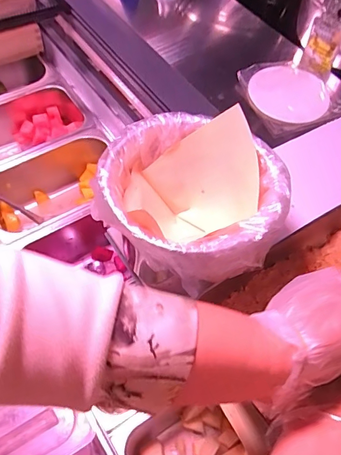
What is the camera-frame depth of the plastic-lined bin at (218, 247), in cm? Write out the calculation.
Opposite edges: (92, 205), (290, 205)
Real size parallel to the image plane ≈ 19.7 cm
Apparent size = 290 - 92 = 198 px
Focal length ≈ 410 px
Distance from the camera = focal length × real size / apparent size = 410 × 19.7 / 198 = 40.8 cm
